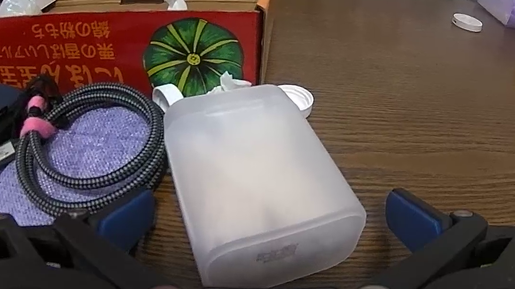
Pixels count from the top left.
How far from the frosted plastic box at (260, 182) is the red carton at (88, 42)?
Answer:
0.147 metres.
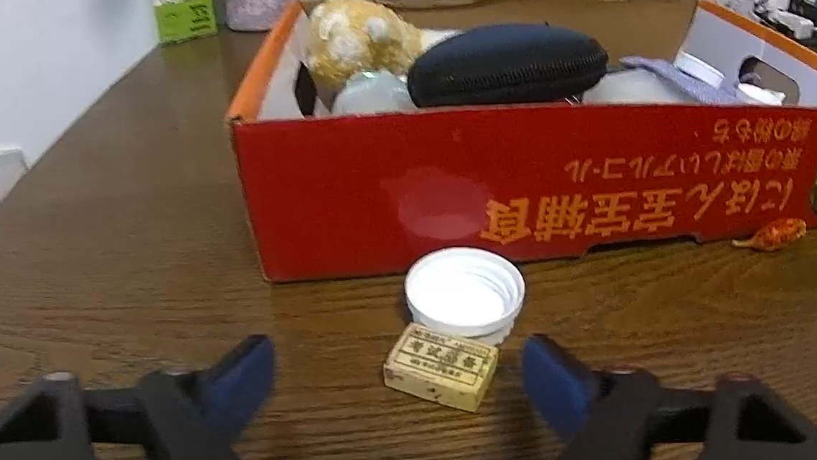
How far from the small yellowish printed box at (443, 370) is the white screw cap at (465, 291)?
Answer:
0.035 metres.
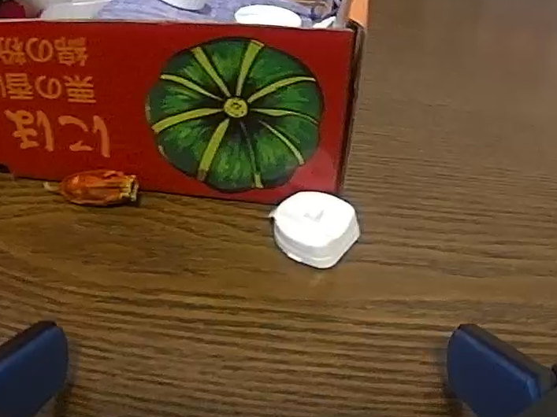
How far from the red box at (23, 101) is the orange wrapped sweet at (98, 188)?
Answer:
0.043 metres.
